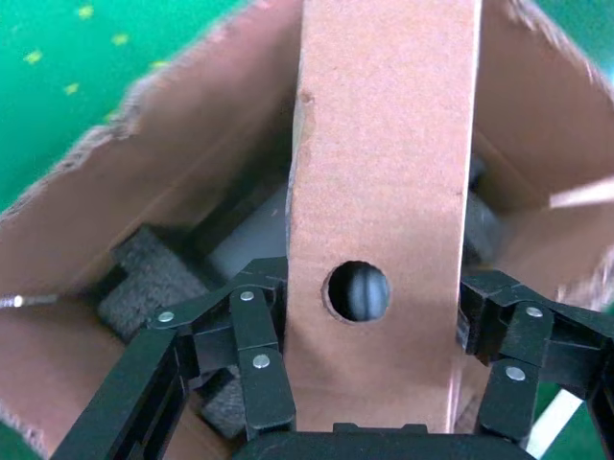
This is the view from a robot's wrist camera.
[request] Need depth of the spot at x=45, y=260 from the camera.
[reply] The spot at x=45, y=260 sits about 302 mm away.
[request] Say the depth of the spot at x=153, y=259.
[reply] Around 360 mm.
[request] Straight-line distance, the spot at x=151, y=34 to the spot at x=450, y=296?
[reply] It comes to 458 mm.
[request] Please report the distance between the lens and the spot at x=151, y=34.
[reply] Looks like 458 mm.
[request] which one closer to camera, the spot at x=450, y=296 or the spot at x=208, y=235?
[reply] Closer: the spot at x=450, y=296
